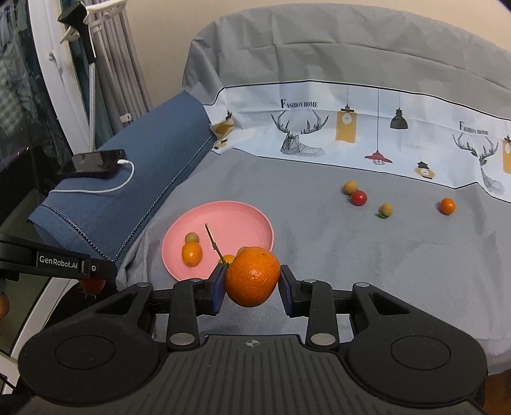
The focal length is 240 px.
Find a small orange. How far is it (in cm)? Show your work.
Location: (192, 251)
Edge pixels: (191, 241), (191, 266)
Size in the image = 266 − 241 = 25 px
True size ≈ 4.2 cm
Depth = focal length × true size / size in the image = 240 × 4.2 / 25 = 40.3 cm
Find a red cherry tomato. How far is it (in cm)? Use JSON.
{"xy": [359, 198], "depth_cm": 45.7}
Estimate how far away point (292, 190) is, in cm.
52.7
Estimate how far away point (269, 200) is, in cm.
51.1
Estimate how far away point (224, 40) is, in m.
0.615
